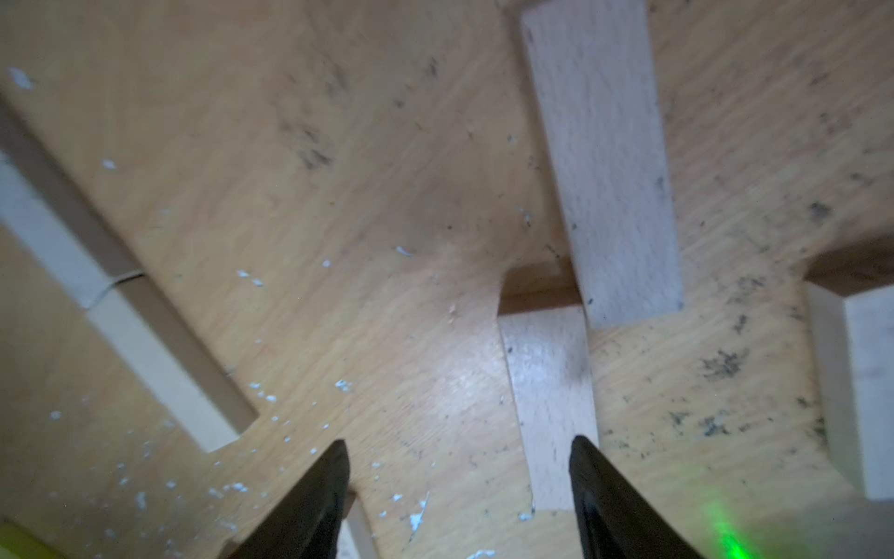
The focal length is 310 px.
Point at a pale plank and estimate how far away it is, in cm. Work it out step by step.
Location: (549, 396)
Opposite edges: (516, 408), (592, 393)
Size in the image = √((592 − 516)² + (408 − 393)²) = 77 px
Physical size ≈ 2.8 cm
Distance = focal length × physical size ÷ size in the image = 310 × 2.8 ÷ 77 = 11.3 cm
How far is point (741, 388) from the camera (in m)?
0.113
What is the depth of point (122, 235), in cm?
14.8
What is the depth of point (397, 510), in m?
0.173
